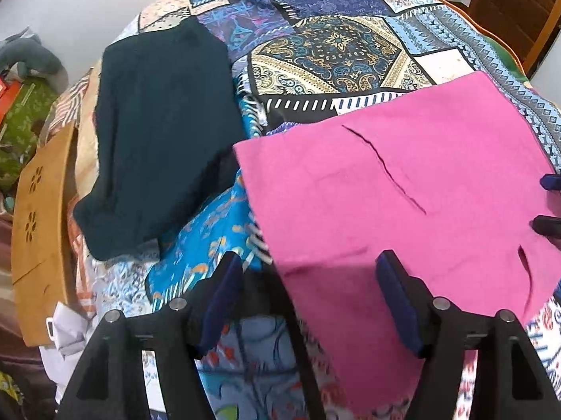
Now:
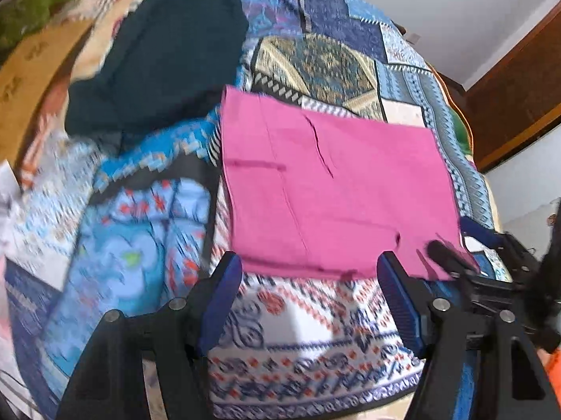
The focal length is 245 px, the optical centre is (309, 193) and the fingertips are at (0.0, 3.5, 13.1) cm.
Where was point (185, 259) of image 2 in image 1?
[291, 418]
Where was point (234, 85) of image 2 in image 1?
[244, 134]
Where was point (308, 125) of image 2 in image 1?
[358, 139]
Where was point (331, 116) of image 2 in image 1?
[376, 107]
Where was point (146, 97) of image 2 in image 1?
[155, 191]
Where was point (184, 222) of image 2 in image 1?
[270, 378]
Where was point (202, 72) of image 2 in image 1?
[203, 128]
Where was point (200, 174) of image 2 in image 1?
[263, 302]
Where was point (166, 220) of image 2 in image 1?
[246, 374]
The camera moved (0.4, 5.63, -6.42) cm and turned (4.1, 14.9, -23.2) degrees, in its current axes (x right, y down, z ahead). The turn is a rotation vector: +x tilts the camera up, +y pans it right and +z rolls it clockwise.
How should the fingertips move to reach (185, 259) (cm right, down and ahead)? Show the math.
Match in image 1: (291, 418)
Lens distortion: too large to triangulate
Depth ≈ 12.4 cm
Right of the camera ≈ -7.2 cm
Down from the camera ≈ 3.8 cm
Offset = (right, down, depth) - fingertips = (-7.2, 3.8, 12.4) - (0.0, 3.5, 13.1) = (-7.2, 0.3, -0.7) cm
Would closing now pinch that exact spot? no
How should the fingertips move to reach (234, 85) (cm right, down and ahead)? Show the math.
Match in image 1: (244, 134)
Lens distortion: too large to triangulate
Depth ≈ 26.3 cm
Right of the camera ≈ -9.0 cm
Down from the camera ≈ -12.9 cm
Offset = (right, down, depth) - fingertips = (-9.0, -12.9, 26.3) - (0.0, 3.5, 13.1) = (-9.0, -16.4, 13.2) cm
Would closing now pinch that exact spot? no
